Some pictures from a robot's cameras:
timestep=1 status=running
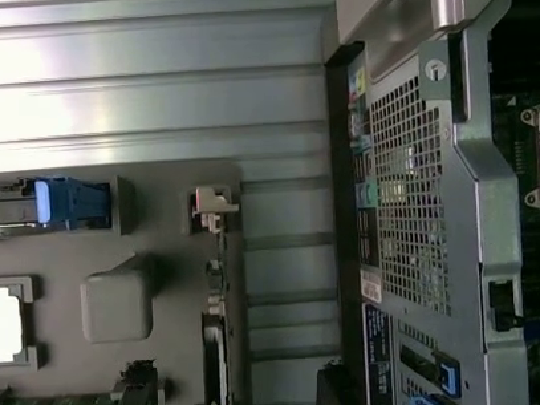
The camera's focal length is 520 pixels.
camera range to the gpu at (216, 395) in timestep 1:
28.4 cm
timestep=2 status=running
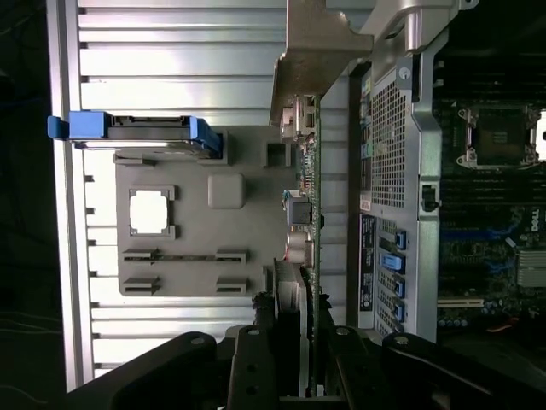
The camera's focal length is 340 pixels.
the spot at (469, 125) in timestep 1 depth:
22.7 cm
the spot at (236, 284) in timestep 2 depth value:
39.4 cm
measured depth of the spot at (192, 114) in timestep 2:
40.9 cm
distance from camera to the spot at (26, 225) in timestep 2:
125.0 cm
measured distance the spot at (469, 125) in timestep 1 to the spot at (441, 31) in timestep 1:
4.0 cm
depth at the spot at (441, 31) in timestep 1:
22.6 cm
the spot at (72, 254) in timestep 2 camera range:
41.9 cm
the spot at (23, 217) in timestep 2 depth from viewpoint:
124.8 cm
